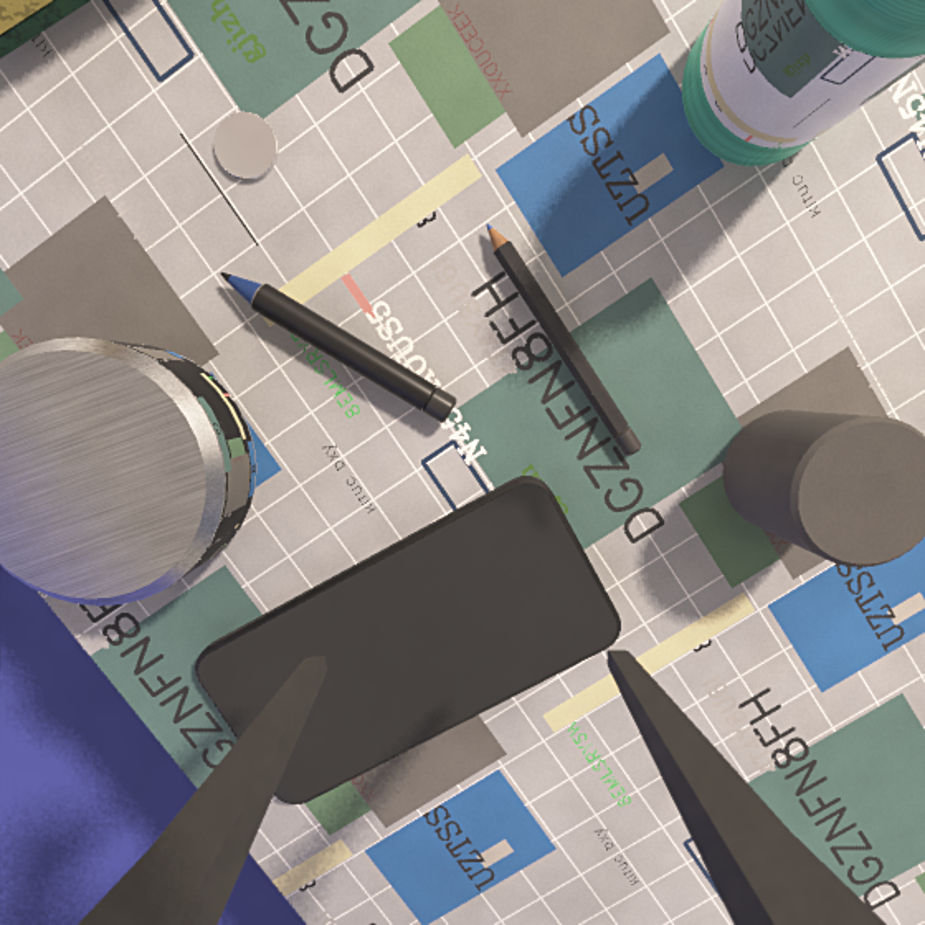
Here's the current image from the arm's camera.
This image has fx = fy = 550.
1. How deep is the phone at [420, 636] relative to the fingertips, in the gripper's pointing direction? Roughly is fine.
Around 6 cm to go.
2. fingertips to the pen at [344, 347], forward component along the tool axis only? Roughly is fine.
Roughly 6 cm ahead of the tips.
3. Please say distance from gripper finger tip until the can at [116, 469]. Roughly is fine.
About 12 cm from the can at [116, 469].
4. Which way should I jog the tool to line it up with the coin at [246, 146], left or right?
Easy: left.
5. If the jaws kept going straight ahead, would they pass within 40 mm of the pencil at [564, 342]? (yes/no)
No
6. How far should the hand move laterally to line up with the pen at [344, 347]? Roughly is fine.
4 cm to the left to line up with the pen at [344, 347].
